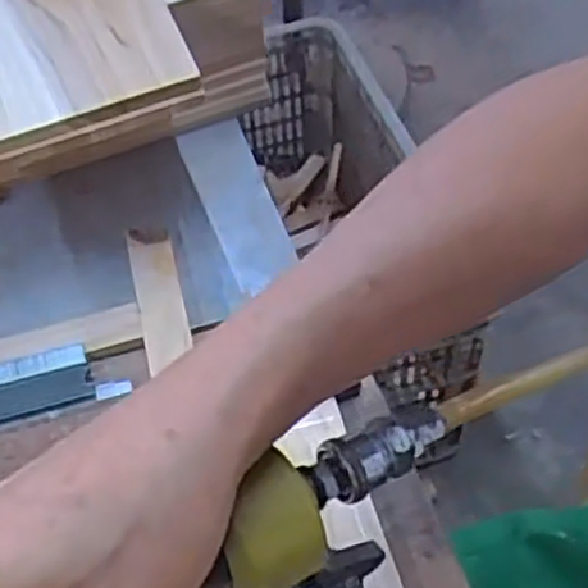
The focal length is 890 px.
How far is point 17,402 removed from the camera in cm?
48.1

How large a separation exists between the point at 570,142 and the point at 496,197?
39 mm

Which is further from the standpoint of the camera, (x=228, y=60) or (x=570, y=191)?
(x=228, y=60)

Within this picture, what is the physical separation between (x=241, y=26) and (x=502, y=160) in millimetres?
316

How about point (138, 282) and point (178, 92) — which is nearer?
point (178, 92)

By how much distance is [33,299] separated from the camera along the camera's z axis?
1.747 feet

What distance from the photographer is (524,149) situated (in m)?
0.331

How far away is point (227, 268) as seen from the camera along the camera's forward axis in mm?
546

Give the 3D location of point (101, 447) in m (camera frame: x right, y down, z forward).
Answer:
(-0.056, 0.045, 0.252)

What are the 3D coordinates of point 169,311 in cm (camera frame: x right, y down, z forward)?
(-7.4, 1.1, 52.6)

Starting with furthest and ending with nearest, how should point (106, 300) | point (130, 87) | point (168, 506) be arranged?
point (106, 300) → point (130, 87) → point (168, 506)

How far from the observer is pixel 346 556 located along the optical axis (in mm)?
370

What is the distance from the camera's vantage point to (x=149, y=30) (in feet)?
1.704

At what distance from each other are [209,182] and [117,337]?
0.141 metres

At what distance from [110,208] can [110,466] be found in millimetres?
368

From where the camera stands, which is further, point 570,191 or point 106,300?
point 106,300

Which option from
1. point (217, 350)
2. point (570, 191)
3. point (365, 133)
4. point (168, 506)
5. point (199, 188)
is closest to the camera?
point (168, 506)

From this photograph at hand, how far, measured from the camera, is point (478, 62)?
1794 mm

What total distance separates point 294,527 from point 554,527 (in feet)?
1.010

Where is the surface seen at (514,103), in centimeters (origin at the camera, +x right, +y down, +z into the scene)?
(8.4, -7.3, 35.6)

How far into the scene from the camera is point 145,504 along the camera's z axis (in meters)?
0.242

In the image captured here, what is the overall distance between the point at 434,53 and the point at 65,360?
4.486 feet

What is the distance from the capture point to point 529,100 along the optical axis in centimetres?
35.6
